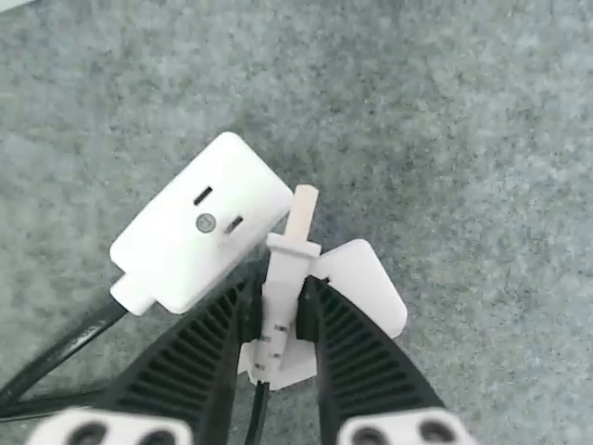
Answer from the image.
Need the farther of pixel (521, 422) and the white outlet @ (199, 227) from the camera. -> Pixel (521, 422).
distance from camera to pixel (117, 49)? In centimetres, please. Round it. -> 14 centimetres.
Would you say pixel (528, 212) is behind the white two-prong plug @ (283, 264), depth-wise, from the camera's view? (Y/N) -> Y.
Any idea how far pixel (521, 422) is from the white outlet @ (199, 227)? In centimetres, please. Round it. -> 14 centimetres.
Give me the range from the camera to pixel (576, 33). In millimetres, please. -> 156 millimetres.
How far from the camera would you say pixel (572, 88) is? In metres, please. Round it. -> 0.16 metres.
